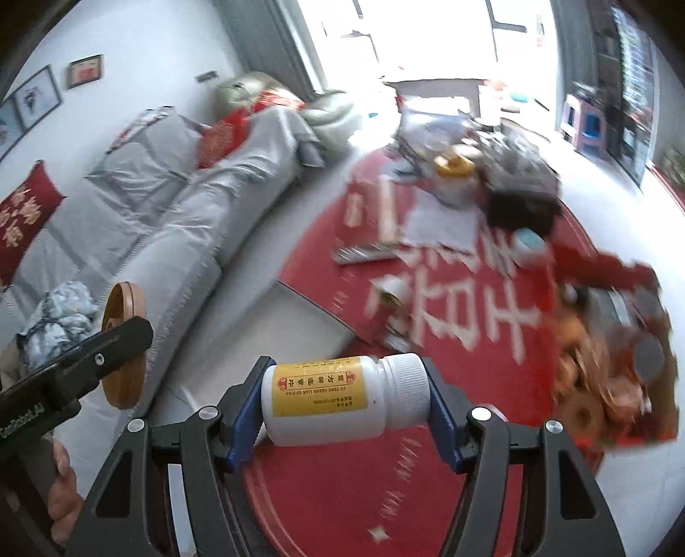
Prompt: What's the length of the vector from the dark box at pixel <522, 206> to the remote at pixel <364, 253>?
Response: about 12 in

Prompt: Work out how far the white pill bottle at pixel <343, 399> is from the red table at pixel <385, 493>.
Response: about 11 in

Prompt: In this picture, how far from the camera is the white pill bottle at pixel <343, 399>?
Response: about 3 in

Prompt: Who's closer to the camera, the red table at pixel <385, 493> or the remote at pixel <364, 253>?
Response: the red table

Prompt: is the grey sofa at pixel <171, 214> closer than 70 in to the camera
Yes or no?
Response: yes

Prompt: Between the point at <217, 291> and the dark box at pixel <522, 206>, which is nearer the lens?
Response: the dark box at pixel <522, 206>

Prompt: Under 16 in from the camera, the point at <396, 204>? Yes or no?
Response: no

